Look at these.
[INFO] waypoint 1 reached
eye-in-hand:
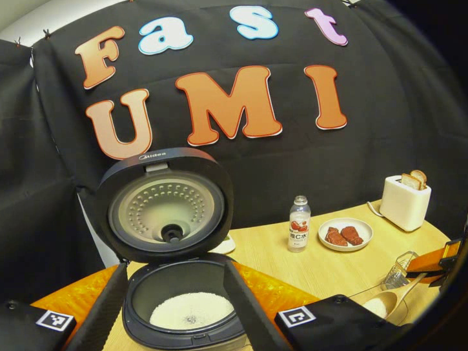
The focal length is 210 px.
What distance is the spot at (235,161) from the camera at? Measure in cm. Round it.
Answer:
approx. 81 cm
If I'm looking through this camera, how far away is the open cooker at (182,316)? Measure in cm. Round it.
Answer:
approx. 32 cm
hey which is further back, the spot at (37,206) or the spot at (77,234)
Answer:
the spot at (77,234)
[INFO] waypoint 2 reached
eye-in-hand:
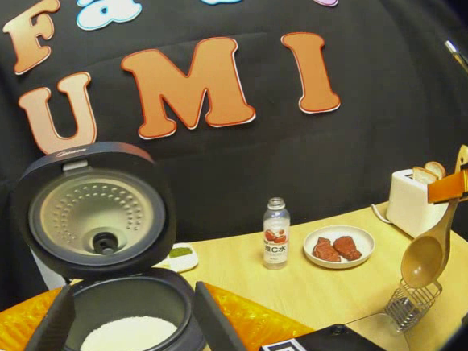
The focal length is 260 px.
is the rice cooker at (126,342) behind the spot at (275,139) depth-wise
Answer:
no
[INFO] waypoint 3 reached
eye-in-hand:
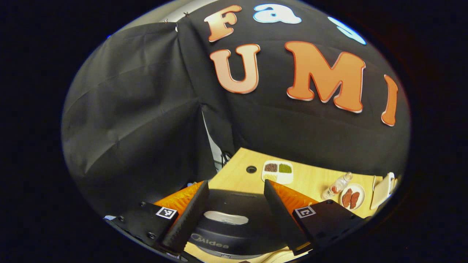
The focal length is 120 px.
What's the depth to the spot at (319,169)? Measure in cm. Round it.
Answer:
approx. 51 cm
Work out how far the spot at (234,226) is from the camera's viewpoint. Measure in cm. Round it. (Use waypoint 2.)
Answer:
approx. 88 cm
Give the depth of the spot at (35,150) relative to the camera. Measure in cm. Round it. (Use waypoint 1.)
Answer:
approx. 61 cm
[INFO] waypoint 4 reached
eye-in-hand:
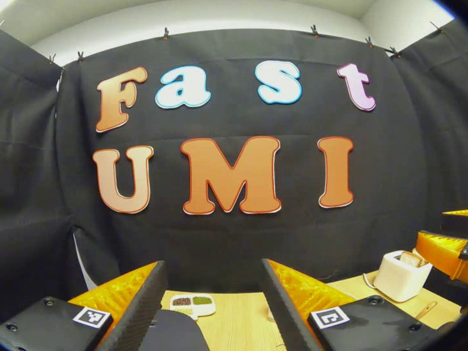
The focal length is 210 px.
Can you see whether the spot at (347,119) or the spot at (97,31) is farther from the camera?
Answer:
the spot at (97,31)
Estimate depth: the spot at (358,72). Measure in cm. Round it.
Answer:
approx. 77 cm
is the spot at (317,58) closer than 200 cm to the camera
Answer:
yes
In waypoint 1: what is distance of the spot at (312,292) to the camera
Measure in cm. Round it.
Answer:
approx. 43 cm
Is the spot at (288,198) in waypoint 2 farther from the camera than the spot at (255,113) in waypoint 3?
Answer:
yes
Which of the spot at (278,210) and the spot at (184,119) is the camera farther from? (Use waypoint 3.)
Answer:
the spot at (184,119)
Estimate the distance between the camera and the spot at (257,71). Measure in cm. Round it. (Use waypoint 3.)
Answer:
approx. 48 cm
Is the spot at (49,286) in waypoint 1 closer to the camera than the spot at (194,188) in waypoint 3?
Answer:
no
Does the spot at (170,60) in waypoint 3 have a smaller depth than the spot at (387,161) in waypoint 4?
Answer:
yes
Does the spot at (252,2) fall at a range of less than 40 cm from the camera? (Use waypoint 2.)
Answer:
no
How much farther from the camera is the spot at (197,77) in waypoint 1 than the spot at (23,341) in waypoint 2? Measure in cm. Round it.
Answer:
66 cm
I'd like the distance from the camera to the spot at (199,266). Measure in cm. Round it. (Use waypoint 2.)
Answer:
approx. 70 cm
